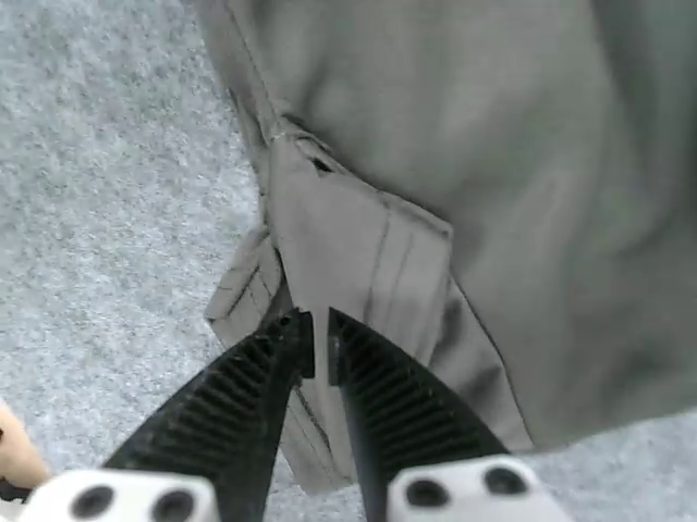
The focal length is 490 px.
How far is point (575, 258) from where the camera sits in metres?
0.14

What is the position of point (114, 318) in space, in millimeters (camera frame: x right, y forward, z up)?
(-78, 171, -22)

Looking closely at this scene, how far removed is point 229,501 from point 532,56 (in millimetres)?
117

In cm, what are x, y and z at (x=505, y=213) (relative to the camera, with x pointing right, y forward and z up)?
(4.6, 13.8, 1.1)

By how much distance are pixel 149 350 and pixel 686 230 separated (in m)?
0.17

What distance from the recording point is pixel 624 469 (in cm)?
19.0

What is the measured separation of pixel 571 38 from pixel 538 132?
2.3cm

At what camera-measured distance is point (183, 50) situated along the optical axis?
12.7 cm

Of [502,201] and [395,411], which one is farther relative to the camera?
[502,201]

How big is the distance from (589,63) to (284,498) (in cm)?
19.6

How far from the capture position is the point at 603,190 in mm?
137

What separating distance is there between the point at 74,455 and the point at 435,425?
0.17 m

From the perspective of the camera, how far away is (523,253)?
14.1cm

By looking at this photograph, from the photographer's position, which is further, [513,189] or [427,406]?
[513,189]

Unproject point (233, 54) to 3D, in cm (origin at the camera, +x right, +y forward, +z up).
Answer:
(-2.8, 12.7, 5.1)

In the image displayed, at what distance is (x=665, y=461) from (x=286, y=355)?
0.532ft

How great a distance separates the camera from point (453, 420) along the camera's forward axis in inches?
3.59

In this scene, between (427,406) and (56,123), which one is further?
(56,123)

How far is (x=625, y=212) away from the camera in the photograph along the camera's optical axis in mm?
140

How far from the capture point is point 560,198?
0.451ft

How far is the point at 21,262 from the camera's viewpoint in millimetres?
162
